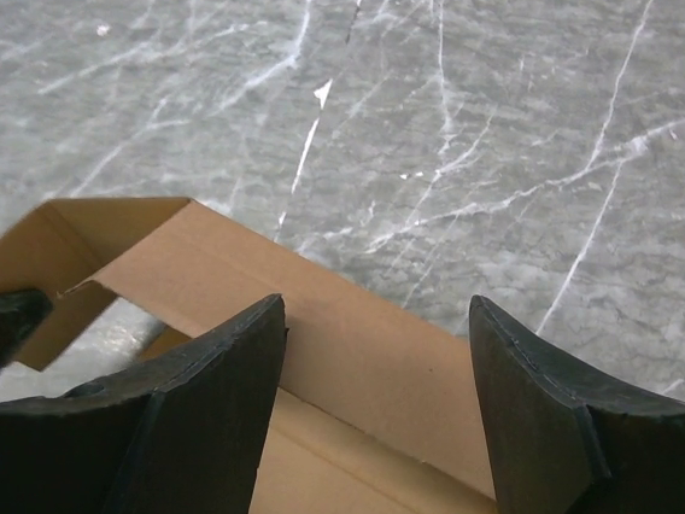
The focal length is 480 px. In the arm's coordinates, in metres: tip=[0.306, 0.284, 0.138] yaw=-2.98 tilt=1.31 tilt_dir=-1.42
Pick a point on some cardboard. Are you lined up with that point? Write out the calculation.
Cardboard: at (376, 456)
Spot straight below the gripper: (376, 323)
Error right in the picture ≈ 0.001 m
Error up in the picture ≈ -0.040 m
Picture right, in the arm's axes = (cos(yaw), sin(yaw)) = (cos(-2.98), sin(-2.98)) = (-0.987, -0.161)
Picture up, in the arm's axes = (-sin(yaw), cos(yaw)) = (0.161, -0.987)
Move = error right × picture right + error up × picture up = 0.001 × (-0.987, -0.161) + (-0.040) × (0.161, -0.987) = (-0.007, 0.039) m
Goal = tip + move = (0.306, 0.284) + (-0.007, 0.039) = (0.299, 0.323) m
Distance to move = √((-0.007)² + 0.039²) = 0.040 m
Lined up (within 0.02 m)? 0.040 ≥ 0.02, so no
